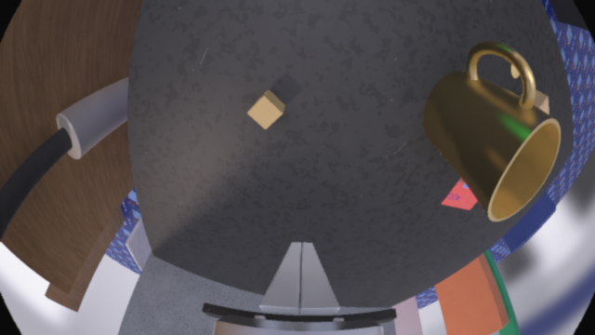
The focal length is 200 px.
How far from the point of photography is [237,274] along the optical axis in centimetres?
39.2

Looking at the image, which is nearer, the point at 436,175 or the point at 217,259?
the point at 436,175

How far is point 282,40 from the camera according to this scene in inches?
5.36

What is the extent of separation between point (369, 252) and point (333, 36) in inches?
12.63

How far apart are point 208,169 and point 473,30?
1.054 feet

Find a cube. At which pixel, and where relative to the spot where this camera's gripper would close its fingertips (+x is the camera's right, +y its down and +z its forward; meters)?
[267,109], offset (-0.026, -0.096, 0.032)

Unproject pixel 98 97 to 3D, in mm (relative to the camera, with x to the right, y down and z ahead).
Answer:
(-354, -125, 213)

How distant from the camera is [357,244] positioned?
11.53 inches

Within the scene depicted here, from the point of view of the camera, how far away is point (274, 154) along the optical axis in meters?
0.20

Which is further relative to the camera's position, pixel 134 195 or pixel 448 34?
pixel 134 195

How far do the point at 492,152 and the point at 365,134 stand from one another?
11.7 centimetres

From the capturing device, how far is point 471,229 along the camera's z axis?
0.923 feet

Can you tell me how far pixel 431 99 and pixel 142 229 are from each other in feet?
6.49

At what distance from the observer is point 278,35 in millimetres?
134

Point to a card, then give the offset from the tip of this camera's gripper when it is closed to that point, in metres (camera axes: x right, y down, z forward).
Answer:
[460,196], offset (0.240, -0.007, 0.108)

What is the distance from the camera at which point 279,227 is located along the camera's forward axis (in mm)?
271

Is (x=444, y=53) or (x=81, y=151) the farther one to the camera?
(x=81, y=151)

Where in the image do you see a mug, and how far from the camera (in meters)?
(493, 133), 0.081 meters

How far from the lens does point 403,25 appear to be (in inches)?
4.70

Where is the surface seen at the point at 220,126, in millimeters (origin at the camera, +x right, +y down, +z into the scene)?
(-75, -40, 183)
